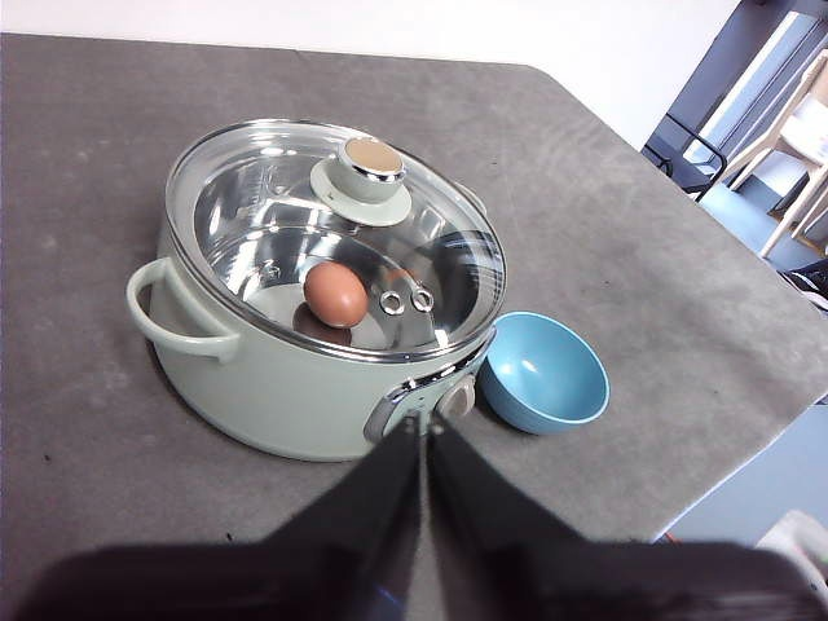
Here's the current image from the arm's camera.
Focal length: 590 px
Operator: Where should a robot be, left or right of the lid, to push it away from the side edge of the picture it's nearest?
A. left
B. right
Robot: A
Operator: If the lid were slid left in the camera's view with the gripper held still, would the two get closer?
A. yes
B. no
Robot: B
